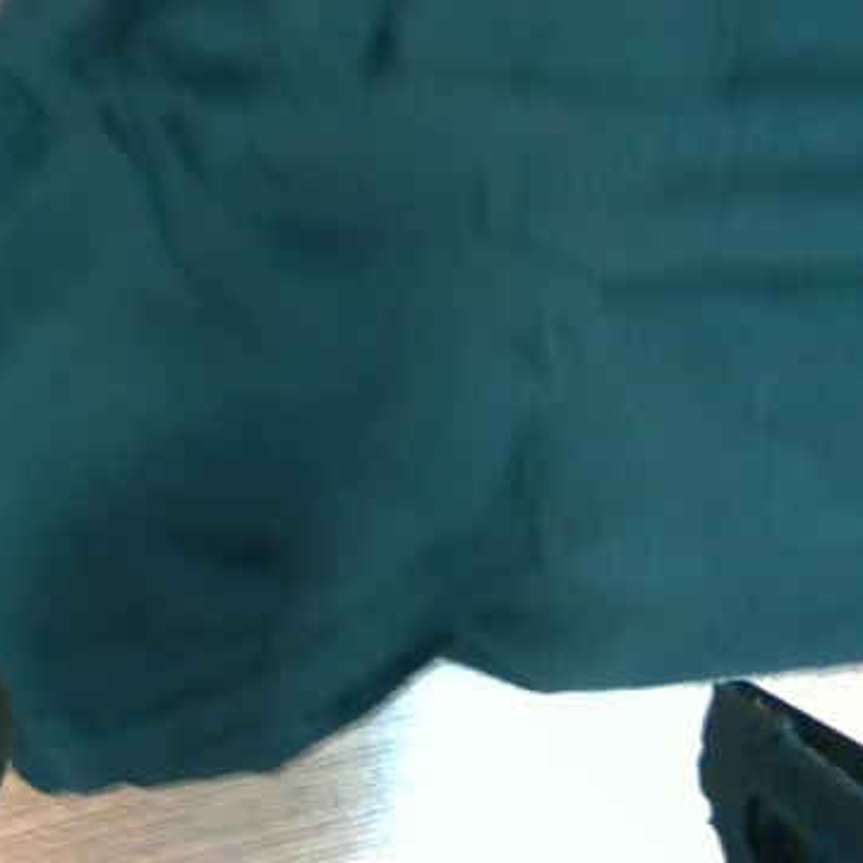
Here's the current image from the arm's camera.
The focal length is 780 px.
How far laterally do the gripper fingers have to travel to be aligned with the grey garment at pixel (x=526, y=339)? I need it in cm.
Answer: 5.0 cm to the right
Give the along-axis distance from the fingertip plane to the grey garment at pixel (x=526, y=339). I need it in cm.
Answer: 15.2 cm
